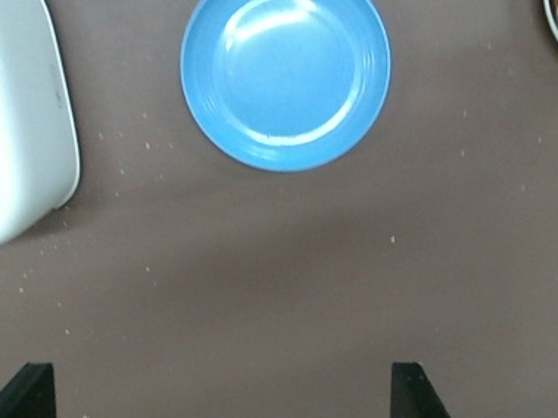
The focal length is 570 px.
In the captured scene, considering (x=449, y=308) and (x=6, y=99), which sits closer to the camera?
(x=6, y=99)

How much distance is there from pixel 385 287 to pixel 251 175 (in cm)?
18.8

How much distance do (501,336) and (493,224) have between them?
129mm

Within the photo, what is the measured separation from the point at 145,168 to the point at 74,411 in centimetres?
27.7

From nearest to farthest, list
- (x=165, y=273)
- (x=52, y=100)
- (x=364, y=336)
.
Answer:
(x=52, y=100), (x=165, y=273), (x=364, y=336)

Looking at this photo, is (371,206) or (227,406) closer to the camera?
(371,206)

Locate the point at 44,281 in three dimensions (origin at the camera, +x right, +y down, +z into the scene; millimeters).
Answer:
(-240, 74, 583)

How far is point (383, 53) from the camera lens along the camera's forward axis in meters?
0.53

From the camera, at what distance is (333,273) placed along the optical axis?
610mm

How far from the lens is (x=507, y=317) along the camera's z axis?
2.107 feet

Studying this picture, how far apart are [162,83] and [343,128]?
18.2 cm

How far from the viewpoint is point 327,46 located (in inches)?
21.33

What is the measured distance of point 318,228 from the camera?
0.60m

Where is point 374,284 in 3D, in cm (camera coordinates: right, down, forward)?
(10.1, 7.9, 61.8)

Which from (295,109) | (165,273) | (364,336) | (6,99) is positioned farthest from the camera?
(364,336)

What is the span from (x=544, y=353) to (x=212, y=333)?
37.0 cm

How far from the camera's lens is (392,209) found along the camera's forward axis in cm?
59.8

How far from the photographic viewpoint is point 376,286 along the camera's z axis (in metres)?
0.62

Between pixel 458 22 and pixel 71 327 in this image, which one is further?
pixel 71 327

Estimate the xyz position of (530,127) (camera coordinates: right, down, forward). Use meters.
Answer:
(0.260, -0.085, 0.589)

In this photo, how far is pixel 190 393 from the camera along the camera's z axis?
0.63m

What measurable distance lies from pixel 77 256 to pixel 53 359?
117 millimetres

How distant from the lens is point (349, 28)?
53.5 cm
